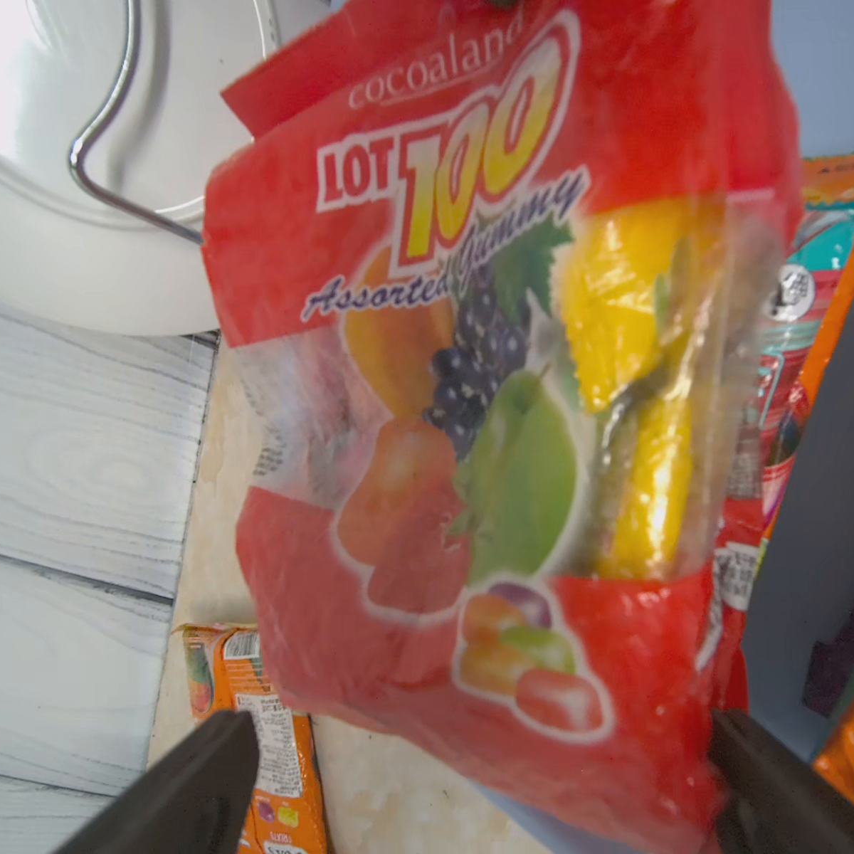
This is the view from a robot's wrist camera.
Input: From this vantage point, how far off is the red candy bag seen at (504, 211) (inches)? Round it. Just the number.
Output: 3
Input: left/right + up/down from the tool axis to the red candy bag
In inches, please. Round it.
Output: right by 0; up by 3
